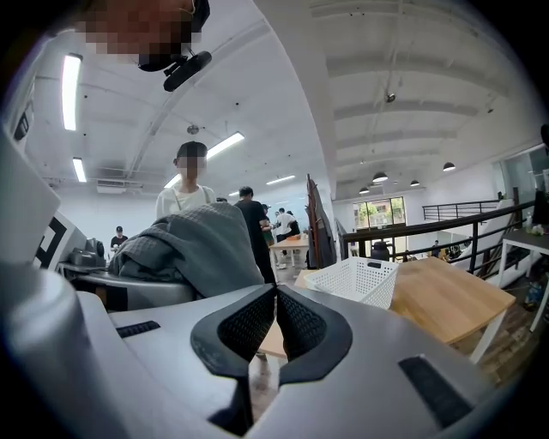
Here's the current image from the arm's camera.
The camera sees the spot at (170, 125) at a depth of 196 centimeters.
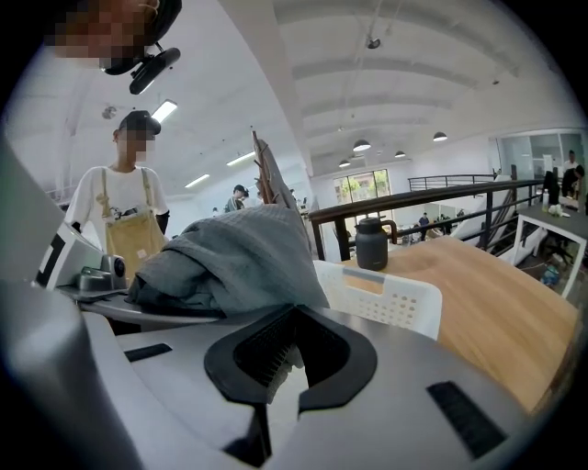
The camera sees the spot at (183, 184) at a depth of 464 centimeters.
